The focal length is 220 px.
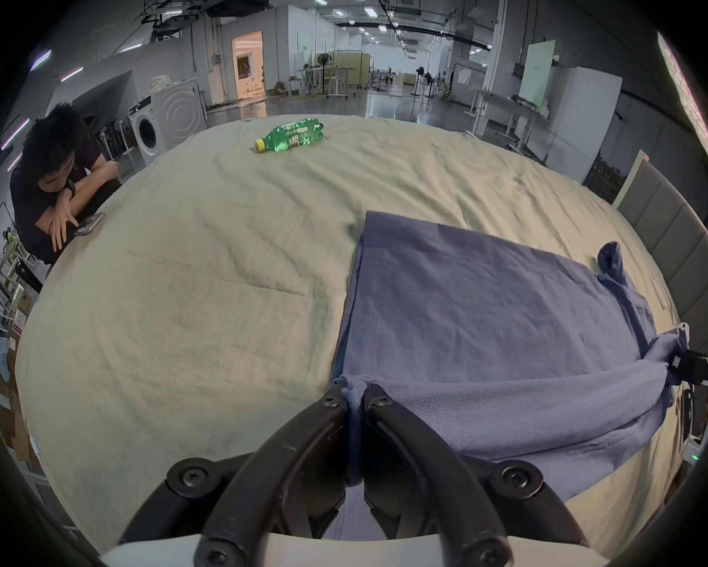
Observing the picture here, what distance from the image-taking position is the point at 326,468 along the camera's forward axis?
65 mm

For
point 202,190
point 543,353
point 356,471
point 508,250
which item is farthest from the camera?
point 202,190

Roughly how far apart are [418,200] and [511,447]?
0.294 metres

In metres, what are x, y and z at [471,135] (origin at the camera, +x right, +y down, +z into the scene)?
(1.511, -1.916, 2.213)

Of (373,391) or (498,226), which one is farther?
(498,226)

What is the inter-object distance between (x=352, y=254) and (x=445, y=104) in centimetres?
636.3

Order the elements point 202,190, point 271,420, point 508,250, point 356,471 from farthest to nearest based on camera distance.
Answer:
point 202,190 → point 508,250 → point 271,420 → point 356,471

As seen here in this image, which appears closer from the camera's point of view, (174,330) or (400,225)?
(174,330)

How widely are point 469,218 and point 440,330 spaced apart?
0.180m

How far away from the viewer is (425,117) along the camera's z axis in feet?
9.687

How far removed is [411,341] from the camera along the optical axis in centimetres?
16.4

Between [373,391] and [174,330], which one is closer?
[373,391]

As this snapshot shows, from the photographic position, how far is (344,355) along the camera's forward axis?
0.155 metres

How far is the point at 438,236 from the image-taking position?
0.756ft

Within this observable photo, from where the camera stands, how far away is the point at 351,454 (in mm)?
82

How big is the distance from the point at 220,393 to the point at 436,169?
450mm

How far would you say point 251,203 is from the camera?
271 millimetres

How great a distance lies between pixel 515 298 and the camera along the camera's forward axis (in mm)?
192

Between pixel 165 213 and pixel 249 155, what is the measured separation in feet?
0.713

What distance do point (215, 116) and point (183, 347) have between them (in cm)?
598.1

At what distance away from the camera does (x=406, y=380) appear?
14.2 centimetres

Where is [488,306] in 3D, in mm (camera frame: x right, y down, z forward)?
(126, 21, 184)

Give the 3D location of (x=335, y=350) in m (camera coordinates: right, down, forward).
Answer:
(-0.013, 0.049, 0.158)
